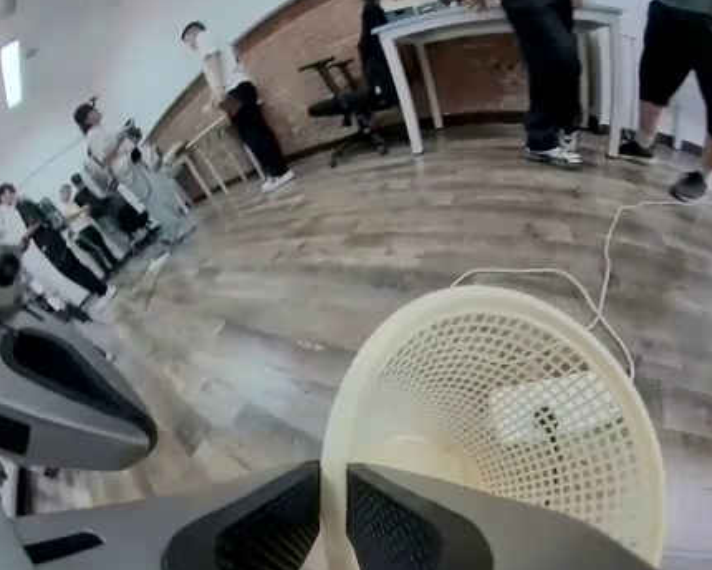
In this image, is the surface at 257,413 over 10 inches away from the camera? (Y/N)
Y

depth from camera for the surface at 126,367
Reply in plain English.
From the viewpoint of this photo, the surface at 126,367 is 32.1 inches away.

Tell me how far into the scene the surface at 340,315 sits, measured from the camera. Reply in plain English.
The camera sees the surface at 340,315 at a depth of 24.7 inches.

